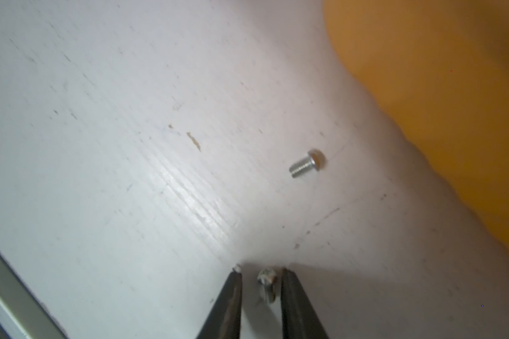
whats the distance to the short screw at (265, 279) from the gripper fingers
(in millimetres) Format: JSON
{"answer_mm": 4}
